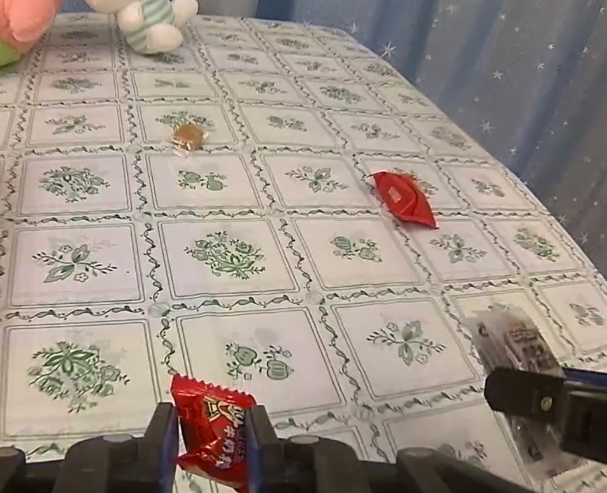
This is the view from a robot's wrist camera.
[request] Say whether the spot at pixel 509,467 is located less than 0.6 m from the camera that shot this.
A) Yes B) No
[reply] A)
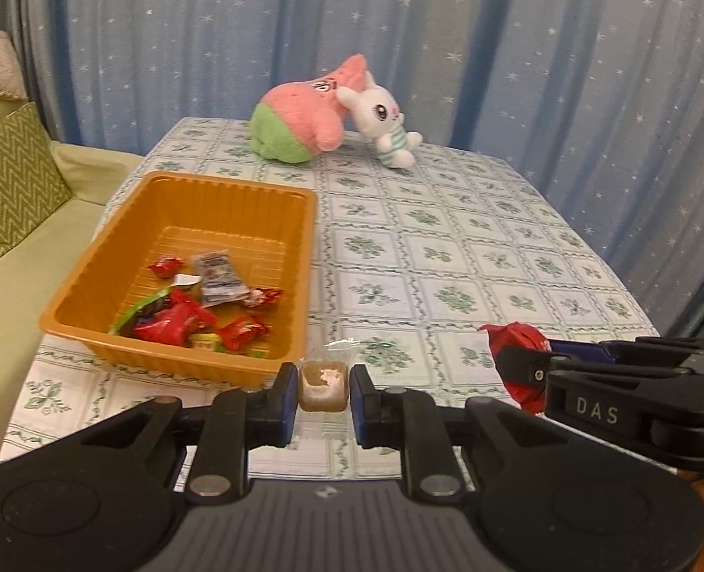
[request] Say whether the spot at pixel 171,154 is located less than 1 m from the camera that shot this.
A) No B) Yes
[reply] B)
